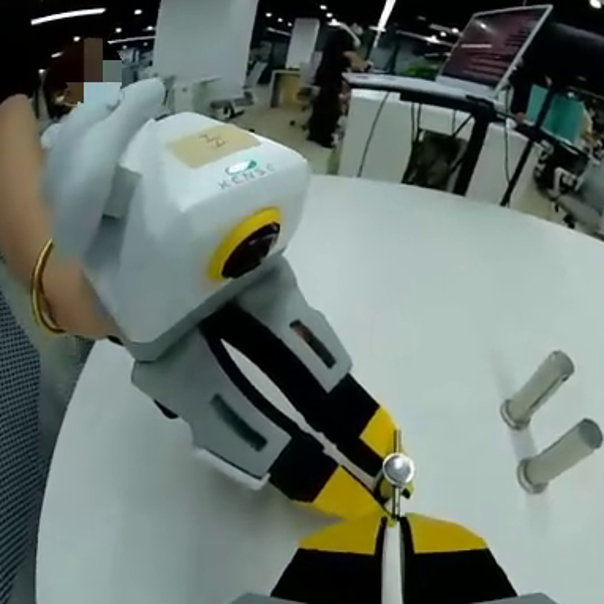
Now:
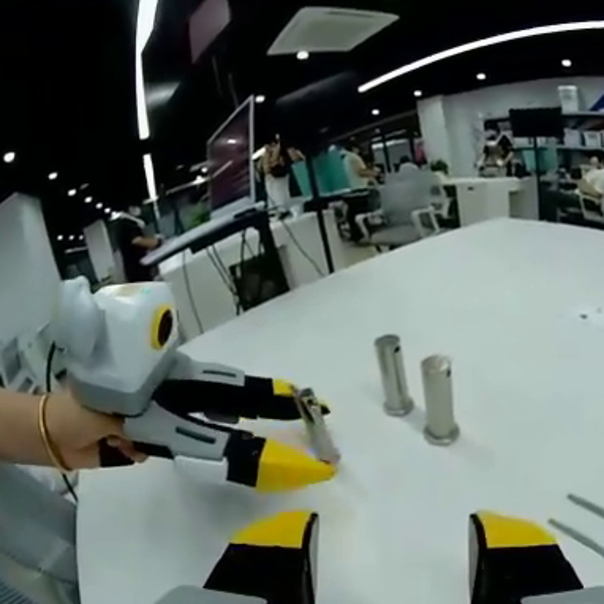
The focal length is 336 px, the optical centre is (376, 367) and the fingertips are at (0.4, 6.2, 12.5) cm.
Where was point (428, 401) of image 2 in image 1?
[551, 450]
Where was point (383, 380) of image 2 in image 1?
[527, 387]
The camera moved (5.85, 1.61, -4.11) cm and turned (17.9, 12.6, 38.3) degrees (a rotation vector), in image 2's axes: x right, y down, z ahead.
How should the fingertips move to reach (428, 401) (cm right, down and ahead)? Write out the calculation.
Match in image 1: (551, 450)
Lens distortion: too large to triangulate
Depth ≈ 22.2 cm
Right of the camera = (x - centre x) * depth / focal length = (428 - 376) * 22.2 / 336 = 3.4 cm
Down from the camera = (y - centre y) * depth / focal length = (401 - 367) * 22.2 / 336 = 2.2 cm
From the fingertips = (right, down, depth) - fingertips = (3.4, 2.2, 22.2) - (0.4, 6.2, 12.5) = (3.0, -4.0, 9.7) cm
Would closing now pinch that exact spot? no
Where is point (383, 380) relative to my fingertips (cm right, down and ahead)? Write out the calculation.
Match in image 1: (527, 387)
Lens distortion: too large to triangulate
Depth ≈ 26.0 cm
Right of the camera = (x - centre x) * depth / focal length = (383 - 376) * 26.0 / 336 = 0.5 cm
Down from the camera = (y - centre y) * depth / focal length = (380 - 367) * 26.0 / 336 = 1.0 cm
From the fingertips = (right, down, depth) - fingertips = (0.5, 1.0, 26.0) - (0.4, 6.2, 12.5) = (0.1, -5.2, 13.5) cm
Would closing now pinch that exact spot? no
